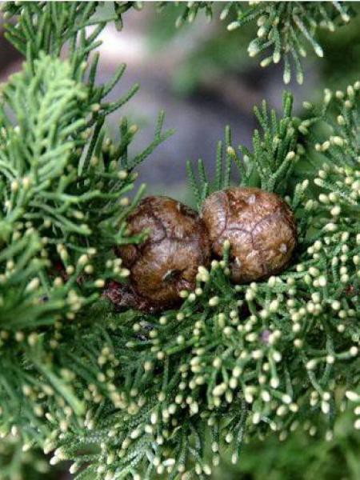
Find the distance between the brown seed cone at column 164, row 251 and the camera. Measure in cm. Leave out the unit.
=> 24.7
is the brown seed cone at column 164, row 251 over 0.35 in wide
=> yes
